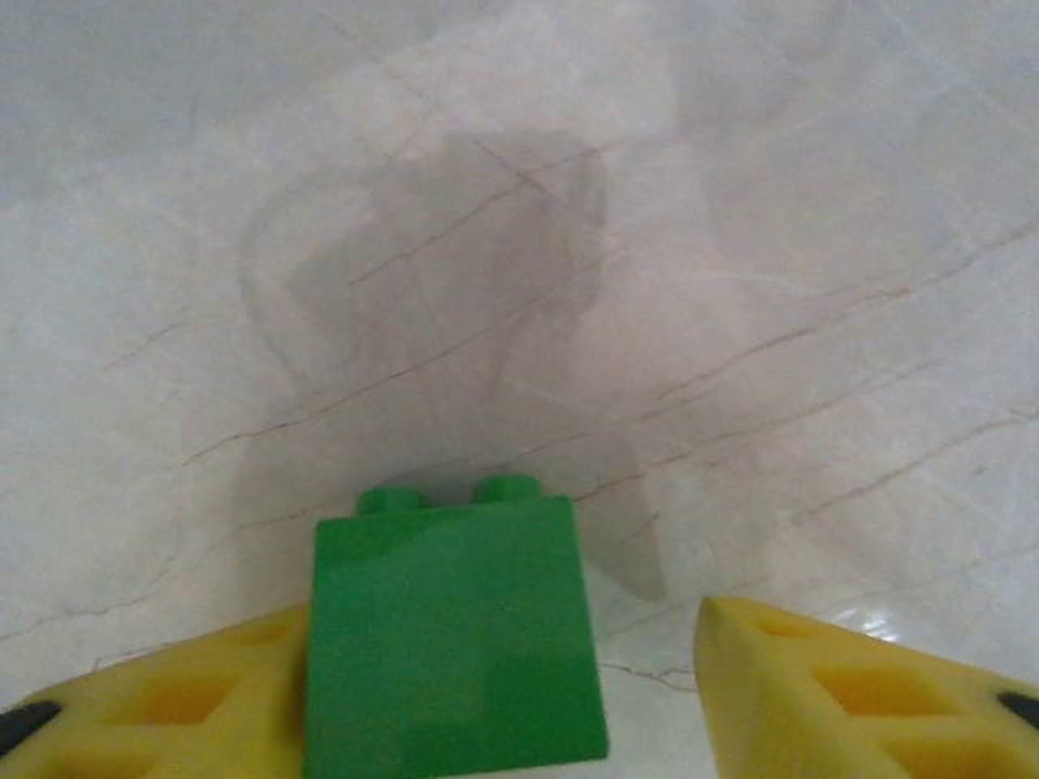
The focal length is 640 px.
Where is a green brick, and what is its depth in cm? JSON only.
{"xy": [452, 656], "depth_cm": 7.1}
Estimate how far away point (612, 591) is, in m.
0.095
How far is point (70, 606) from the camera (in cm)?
9.2
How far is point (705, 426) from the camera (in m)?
0.089
